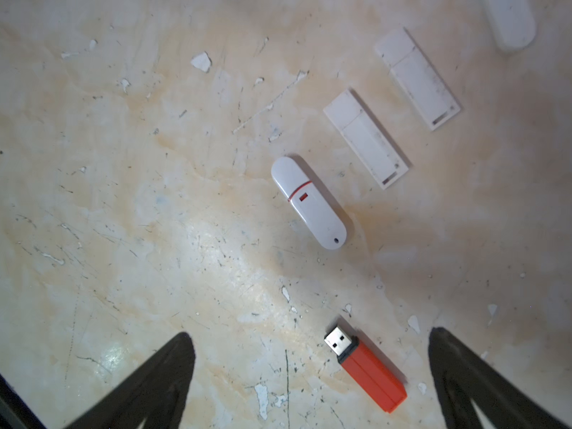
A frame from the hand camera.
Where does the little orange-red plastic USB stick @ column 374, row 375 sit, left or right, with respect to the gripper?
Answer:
From what I can see, right.
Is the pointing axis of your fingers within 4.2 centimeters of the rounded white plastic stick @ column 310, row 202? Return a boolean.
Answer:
true
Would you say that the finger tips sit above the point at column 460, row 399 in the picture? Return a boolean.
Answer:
True.
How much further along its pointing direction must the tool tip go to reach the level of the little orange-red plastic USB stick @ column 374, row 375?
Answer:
Still 20 millimeters.
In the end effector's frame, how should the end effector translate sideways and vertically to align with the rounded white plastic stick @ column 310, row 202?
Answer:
Shift 1 millimeter left and 27 millimeters up.
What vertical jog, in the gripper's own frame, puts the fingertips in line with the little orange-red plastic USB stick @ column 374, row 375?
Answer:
Move the gripper 55 millimeters down.
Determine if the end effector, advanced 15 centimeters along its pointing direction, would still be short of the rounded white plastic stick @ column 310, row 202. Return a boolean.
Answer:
false
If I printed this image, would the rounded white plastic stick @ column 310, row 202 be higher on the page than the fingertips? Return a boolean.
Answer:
True.
